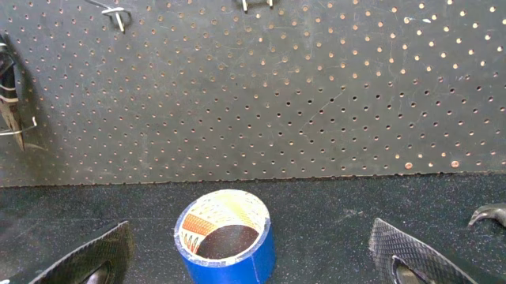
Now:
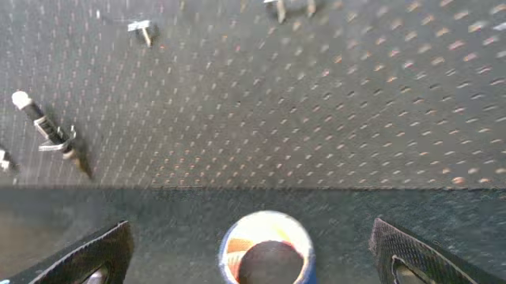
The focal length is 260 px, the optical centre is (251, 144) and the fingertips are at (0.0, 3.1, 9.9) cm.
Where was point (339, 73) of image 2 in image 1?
[297, 60]
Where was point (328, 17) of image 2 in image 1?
[285, 9]
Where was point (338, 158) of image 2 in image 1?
[299, 145]
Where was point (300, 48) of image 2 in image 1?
[261, 36]
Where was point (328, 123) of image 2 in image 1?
[288, 109]
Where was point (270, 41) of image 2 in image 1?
[235, 29]
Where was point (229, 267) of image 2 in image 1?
[185, 242]
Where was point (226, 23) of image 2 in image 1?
[196, 11]
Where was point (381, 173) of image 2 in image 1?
[340, 160]
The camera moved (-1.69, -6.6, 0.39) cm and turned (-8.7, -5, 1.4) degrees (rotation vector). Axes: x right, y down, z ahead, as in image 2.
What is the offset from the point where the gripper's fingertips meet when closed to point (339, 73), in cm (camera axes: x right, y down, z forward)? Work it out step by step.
In image 1: (297, 60)
Lens distortion: small
With the camera's turn undone = (297, 60) rotated by (8.7, 5, -1.4) degrees = (322, 10)
Disparity in y = 10 − 73 = -63 px
Pixels from centre = 10 − 144 = -134 px
Depth = (focal length × move down − pixels from centre × move ahead) / disparity = (260 × (-6.6) − (-134) × 0.39) / (-63) = (-1716 − (-52.26)) / (-63) = -1663.74 / (-63) = 26.4 cm
Right of the camera = (x − centre x) × depth / focal length = (339 − 251) × 26.4 / 260 = 8.9 cm
Down from the camera = (y − centre y) × depth / focal length = (73 − 144) × 26.4 / 260 = -7.2 cm
Offset = (right, down, depth) − fingertips = (8.9, -7.2, 26.4) − (0.0, 3.1, 9.9) = (8.9, -10.3, 16.5) cm
Is that point where the fingertips would close? no
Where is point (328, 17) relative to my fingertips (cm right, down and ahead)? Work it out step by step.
In image 1: (285, 9)
Lens distortion: small
With the camera's turn undone = (285, 9) rotated by (8.7, 5, -1.4) degrees = (309, -50)
Disparity in y = -50 − 17 = -67 px
Pixels from centre = -50 − 144 = -194 px
Depth = (focal length × move down − pixels from centre × move ahead) / disparity = (260 × (-6.6) − (-194) × 0.39) / (-67) = (-1716 − (-75.66)) / (-67) = -1640.34 / (-67) = 24.5 cm
Right of the camera = (x − centre x) × depth / focal length = (328 − 251) × 24.5 / 260 = 7.3 cm
Down from the camera = (y − centre y) × depth / focal length = (17 − 144) × 24.5 / 260 = -12.0 cm
Offset = (right, down, depth) − fingertips = (7.3, -12.0, 24.5) − (0.0, 3.1, 9.9) = (7.3, -15.1, 14.6) cm
Is that point where the fingertips would close? no
